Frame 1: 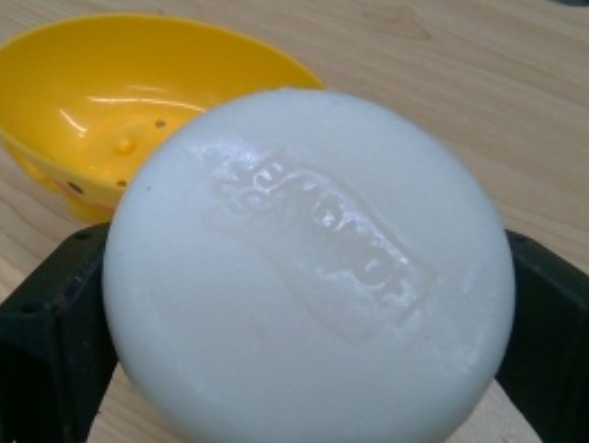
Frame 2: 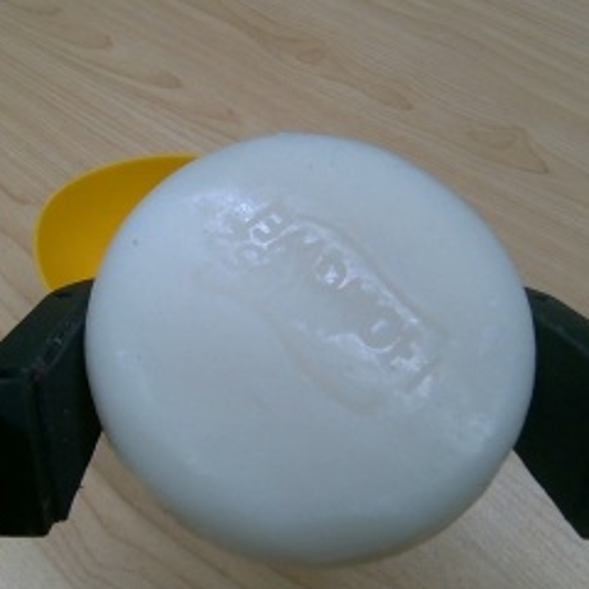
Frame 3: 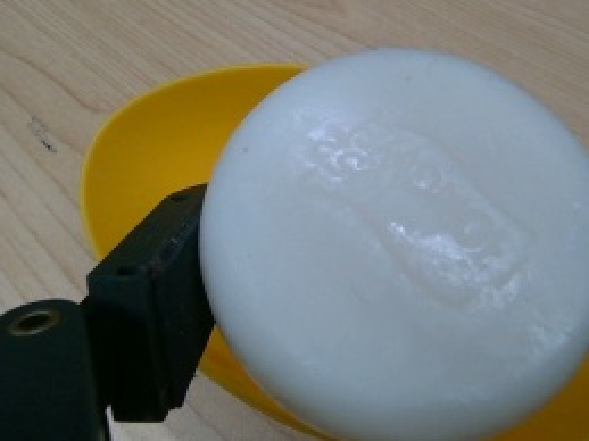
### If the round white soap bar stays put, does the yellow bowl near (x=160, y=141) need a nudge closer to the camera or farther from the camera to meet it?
closer

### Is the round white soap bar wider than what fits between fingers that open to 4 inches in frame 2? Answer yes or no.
no

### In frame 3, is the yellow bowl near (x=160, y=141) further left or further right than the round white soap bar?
left

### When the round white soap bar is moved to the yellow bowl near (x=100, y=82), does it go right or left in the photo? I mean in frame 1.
left

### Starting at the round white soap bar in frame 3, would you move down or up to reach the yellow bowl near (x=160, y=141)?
up

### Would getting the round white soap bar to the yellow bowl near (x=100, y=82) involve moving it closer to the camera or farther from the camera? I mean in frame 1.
farther

